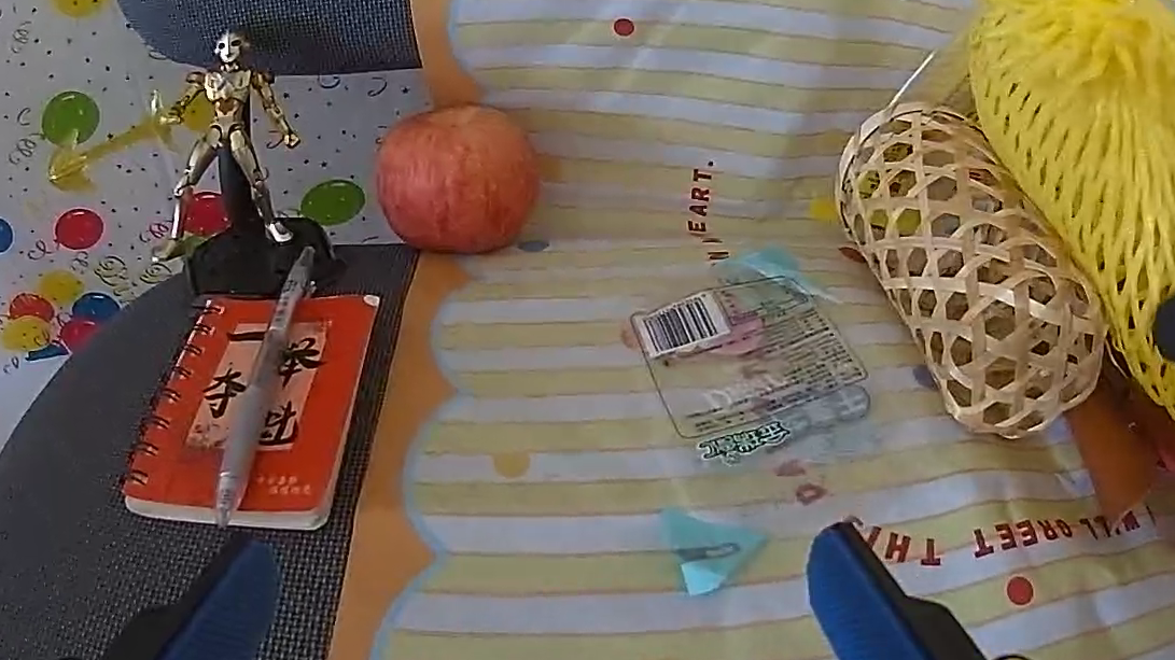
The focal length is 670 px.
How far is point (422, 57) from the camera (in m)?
0.295
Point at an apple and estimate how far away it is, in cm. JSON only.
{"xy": [456, 181], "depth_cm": 27.6}
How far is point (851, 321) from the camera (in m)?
0.255
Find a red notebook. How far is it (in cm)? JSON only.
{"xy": [313, 421], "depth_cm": 21.7}
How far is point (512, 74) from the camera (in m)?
0.301
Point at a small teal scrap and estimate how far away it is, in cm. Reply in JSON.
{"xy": [710, 557], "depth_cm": 18.7}
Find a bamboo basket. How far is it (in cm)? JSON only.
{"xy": [964, 277], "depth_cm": 19.2}
